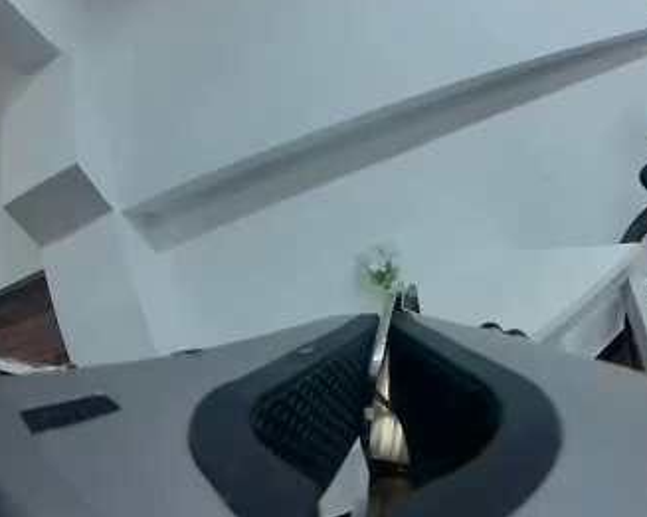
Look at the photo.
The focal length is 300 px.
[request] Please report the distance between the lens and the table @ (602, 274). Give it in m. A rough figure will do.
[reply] 0.52 m
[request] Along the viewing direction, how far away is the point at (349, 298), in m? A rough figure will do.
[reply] 1.16 m
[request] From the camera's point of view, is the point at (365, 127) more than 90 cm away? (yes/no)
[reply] yes
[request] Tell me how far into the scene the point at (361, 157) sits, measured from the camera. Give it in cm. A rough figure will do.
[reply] 116 cm
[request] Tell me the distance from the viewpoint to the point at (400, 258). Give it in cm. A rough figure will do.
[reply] 115 cm
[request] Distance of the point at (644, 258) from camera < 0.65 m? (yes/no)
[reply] no
